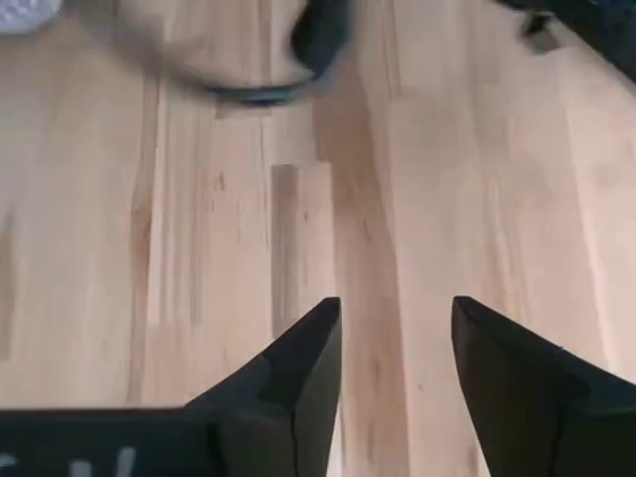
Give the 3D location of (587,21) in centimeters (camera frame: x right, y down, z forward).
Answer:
(19.3, -15.6, 29.0)

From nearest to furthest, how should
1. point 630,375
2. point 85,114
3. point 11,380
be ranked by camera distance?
point 630,375 < point 11,380 < point 85,114

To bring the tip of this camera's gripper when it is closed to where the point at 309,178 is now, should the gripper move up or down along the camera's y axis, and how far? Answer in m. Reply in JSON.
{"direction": "up", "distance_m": 0.061}

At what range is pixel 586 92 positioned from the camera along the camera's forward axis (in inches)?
11.58

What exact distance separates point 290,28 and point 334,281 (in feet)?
0.647

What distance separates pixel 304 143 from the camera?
314 millimetres

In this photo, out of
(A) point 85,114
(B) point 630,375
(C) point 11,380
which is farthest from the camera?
(A) point 85,114

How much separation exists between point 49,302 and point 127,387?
0.082 m

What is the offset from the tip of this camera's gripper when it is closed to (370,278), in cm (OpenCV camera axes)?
(1.4, 0.8, 18.1)

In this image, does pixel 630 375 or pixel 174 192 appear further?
pixel 174 192

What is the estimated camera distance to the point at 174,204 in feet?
1.040

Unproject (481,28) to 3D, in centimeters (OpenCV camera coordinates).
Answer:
(12.4, -15.9, 31.4)

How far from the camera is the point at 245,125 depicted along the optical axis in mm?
323

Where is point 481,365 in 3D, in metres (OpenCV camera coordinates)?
(0.032, 0.025, 0.082)

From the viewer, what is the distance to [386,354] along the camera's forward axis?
27.7cm

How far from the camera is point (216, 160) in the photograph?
32.0 centimetres

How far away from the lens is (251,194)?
1.022 feet

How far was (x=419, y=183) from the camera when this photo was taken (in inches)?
11.70

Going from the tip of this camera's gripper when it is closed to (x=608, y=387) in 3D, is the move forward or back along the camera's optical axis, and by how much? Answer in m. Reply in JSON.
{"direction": "back", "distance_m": 0.050}

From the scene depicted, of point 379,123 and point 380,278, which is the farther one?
point 379,123

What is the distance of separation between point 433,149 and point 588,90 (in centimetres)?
12.2

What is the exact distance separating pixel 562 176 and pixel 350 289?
167 mm

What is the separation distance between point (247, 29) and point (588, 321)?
1.061 ft

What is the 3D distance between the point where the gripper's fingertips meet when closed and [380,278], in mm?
182

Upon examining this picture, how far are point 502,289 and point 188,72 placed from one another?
0.278 meters

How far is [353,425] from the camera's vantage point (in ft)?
0.890

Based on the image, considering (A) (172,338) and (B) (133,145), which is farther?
(B) (133,145)
